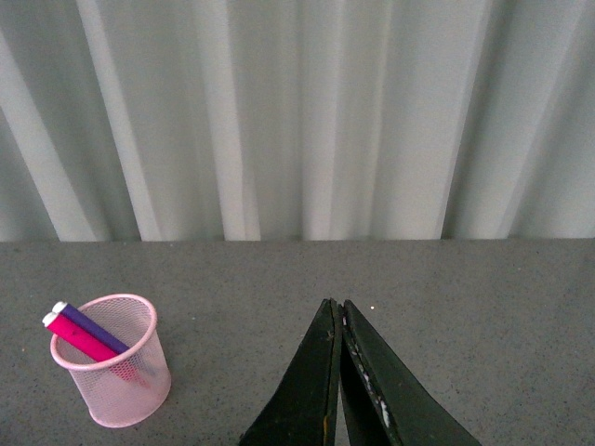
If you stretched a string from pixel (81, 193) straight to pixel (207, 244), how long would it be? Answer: About 219mm.
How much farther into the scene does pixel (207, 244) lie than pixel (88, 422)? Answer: About 268mm.
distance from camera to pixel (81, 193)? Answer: About 599mm.
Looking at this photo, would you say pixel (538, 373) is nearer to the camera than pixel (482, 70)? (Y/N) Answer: Y.
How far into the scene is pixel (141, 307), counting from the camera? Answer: About 366mm.
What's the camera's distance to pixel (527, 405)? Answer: About 376mm.
